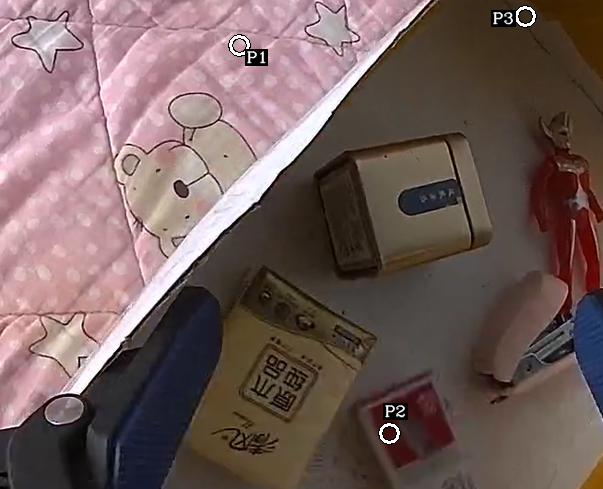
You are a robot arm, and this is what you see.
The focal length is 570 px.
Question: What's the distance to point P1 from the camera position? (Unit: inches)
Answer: 9.3 in

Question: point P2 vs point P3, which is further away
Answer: point P3

